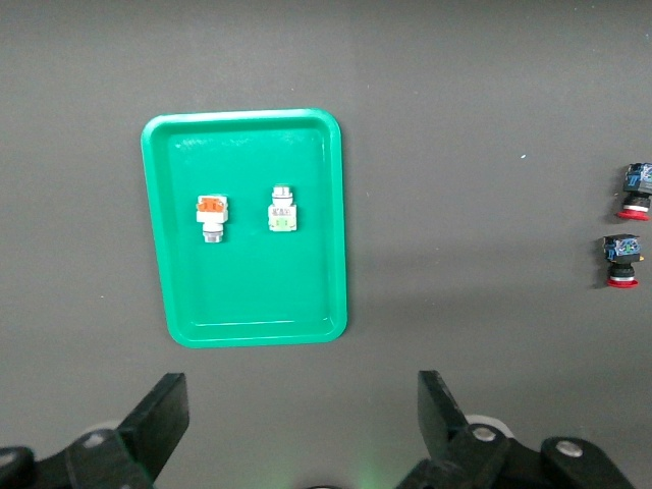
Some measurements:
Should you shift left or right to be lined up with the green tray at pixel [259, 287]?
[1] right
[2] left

2

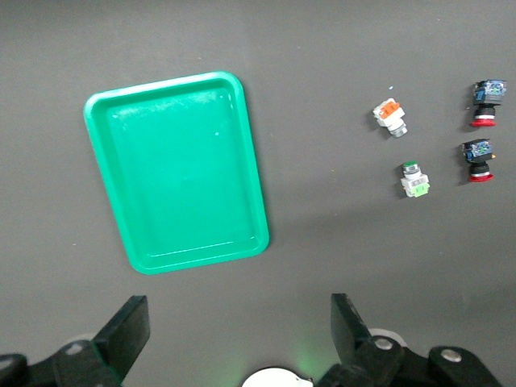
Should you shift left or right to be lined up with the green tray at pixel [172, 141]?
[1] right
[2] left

2

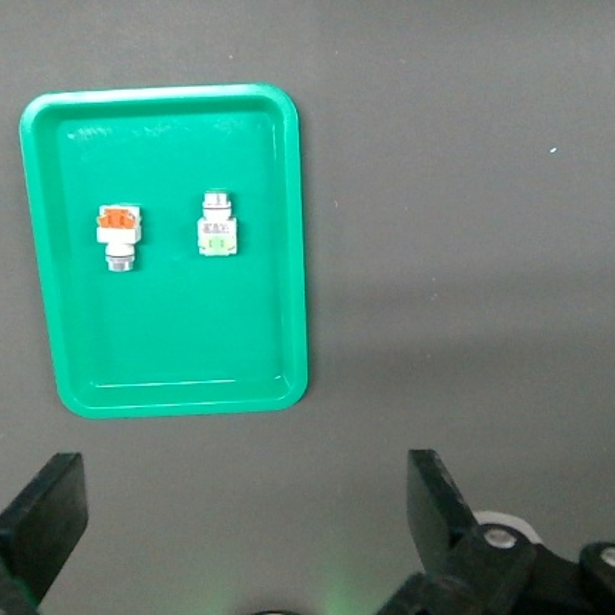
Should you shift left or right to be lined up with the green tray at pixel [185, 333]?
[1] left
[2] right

1

